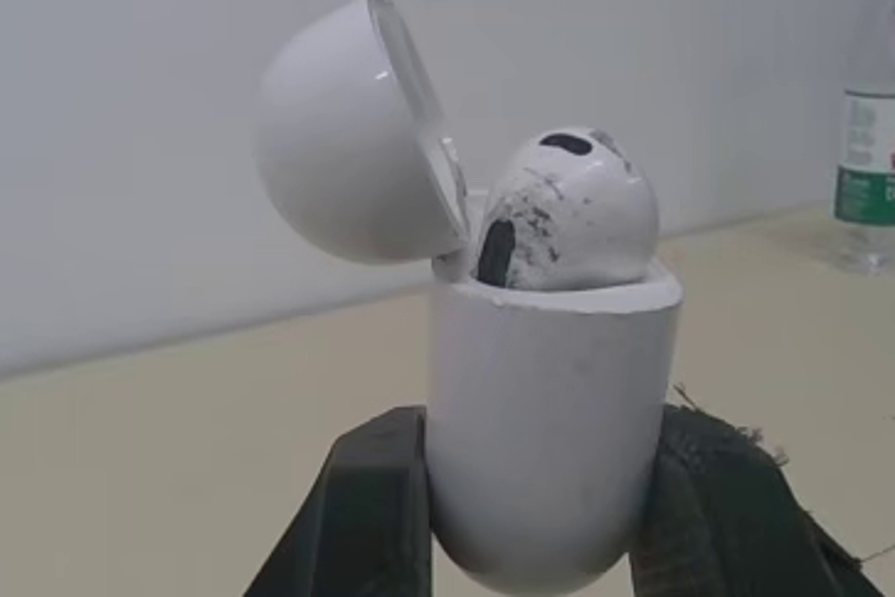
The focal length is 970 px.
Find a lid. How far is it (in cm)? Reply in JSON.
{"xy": [358, 164], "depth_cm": 7.0}
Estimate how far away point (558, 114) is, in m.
0.691
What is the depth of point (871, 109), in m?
0.641
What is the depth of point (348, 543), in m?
0.071
